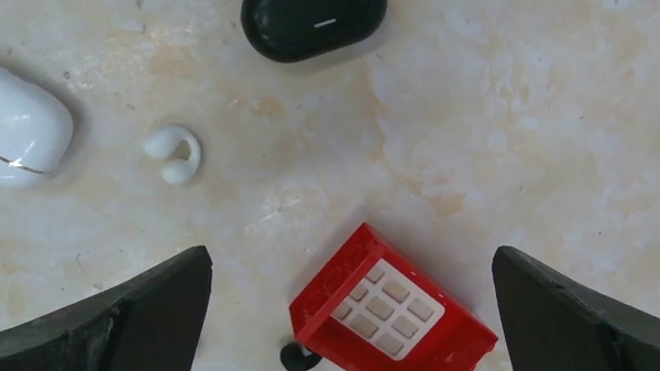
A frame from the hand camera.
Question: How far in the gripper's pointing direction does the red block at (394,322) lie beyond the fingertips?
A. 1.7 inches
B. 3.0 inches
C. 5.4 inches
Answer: A

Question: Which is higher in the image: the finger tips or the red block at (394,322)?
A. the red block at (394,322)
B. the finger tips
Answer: B

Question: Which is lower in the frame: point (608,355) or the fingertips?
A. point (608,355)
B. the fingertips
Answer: A

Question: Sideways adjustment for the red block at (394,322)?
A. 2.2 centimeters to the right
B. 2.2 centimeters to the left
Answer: A

